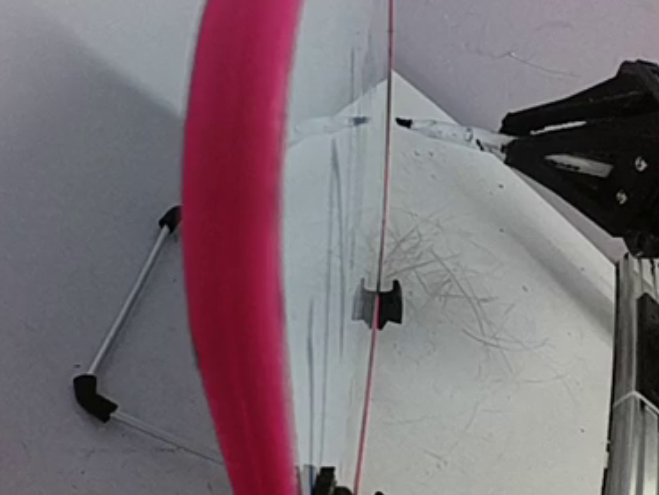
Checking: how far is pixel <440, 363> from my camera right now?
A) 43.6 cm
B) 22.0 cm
A) 43.6 cm
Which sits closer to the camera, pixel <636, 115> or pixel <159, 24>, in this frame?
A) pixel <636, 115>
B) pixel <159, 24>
A) pixel <636, 115>
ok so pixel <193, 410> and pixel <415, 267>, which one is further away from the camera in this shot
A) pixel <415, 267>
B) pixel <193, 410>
A) pixel <415, 267>
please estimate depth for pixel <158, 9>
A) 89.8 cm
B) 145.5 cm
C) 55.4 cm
C) 55.4 cm
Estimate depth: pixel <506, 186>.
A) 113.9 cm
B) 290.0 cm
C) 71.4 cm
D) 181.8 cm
C) 71.4 cm
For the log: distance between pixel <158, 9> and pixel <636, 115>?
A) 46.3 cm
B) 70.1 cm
A) 46.3 cm
